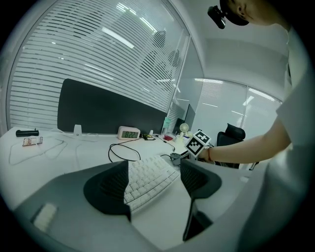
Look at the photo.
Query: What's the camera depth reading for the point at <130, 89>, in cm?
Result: 46.7
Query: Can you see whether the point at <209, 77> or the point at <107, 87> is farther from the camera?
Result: point at <209, 77>
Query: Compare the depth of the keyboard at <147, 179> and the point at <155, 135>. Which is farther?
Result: point at <155, 135>
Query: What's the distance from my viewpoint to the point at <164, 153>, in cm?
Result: 44.0
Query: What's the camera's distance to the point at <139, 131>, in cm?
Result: 48.9
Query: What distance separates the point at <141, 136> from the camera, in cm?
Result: 57.8
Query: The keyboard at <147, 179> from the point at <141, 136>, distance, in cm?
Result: 41.2
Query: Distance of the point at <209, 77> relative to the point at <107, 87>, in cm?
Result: 250.6
